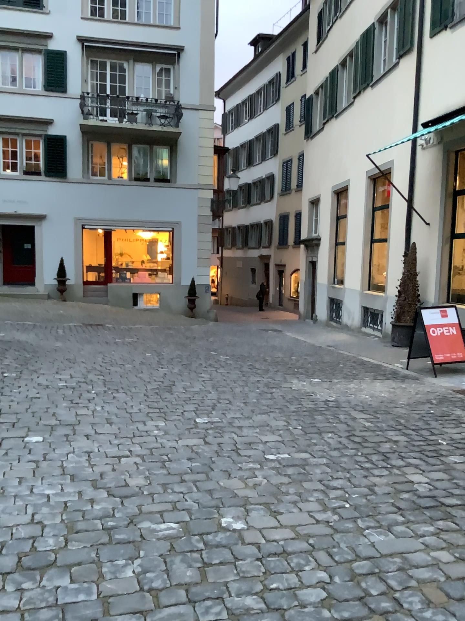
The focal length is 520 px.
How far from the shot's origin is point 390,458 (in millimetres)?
3705

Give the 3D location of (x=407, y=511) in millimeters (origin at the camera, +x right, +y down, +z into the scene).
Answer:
(973, 1153, 2865)

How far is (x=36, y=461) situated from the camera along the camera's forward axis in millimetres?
3262

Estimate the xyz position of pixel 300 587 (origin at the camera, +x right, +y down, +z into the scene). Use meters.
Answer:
(0.29, 1.17, 2.14)

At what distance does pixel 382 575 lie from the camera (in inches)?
88.8

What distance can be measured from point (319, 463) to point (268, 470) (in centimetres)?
40

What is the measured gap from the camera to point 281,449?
3820 mm

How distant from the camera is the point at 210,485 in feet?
10.1

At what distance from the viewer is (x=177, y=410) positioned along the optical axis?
185 inches

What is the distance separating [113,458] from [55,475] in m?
0.43

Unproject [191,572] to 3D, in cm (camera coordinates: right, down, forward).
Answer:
(-17, 113, 218)

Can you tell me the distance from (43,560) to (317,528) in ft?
4.29

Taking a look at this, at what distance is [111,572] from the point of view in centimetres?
215

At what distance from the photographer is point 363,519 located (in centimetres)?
275

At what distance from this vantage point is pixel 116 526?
252cm
